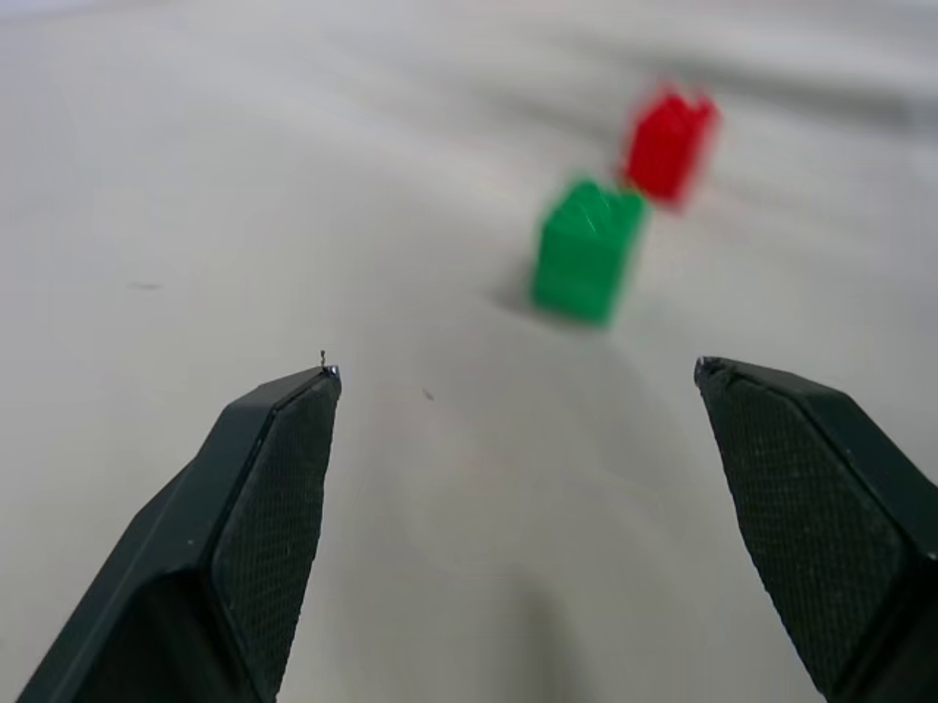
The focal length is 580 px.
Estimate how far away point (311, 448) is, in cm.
8.6
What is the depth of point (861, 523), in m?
0.061
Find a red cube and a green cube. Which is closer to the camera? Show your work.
Red cube: pixel (676, 125), depth: about 25.0 cm
Green cube: pixel (591, 230), depth: about 19.4 cm
Depths: 19.4 < 25.0
Closer to the camera: green cube
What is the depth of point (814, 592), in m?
0.069
